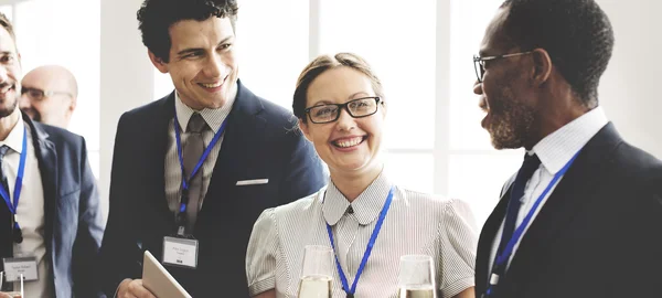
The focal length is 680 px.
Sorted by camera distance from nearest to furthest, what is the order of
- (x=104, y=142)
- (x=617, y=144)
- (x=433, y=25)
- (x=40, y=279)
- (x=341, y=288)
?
(x=617, y=144) < (x=341, y=288) < (x=40, y=279) < (x=433, y=25) < (x=104, y=142)

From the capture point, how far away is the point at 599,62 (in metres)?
1.37

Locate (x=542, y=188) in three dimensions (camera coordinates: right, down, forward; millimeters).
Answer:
(430, 80, 1382)

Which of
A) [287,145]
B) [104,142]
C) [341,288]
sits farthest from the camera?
[104,142]

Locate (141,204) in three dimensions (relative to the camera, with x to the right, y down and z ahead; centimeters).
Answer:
(-74, 22, 266)

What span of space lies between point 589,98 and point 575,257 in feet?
1.08

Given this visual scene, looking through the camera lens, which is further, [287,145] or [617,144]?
[287,145]

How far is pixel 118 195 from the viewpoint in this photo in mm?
2805

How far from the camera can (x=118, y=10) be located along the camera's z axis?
16.7ft

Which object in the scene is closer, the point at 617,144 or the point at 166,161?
the point at 617,144

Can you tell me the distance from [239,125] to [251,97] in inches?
5.8

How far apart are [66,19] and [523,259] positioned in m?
5.28

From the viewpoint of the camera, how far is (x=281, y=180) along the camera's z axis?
8.18ft

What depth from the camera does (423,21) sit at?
13.8 ft

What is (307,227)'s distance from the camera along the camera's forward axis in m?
2.08

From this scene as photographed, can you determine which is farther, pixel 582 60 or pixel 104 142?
pixel 104 142

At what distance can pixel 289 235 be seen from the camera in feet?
6.86

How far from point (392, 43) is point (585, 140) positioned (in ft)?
10.2

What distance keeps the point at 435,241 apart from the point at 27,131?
225cm

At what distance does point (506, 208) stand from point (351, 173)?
647 millimetres

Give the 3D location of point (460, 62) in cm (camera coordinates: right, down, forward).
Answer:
(76, -51, 399)

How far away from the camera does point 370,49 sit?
14.6 feet

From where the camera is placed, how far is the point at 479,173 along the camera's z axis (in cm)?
399
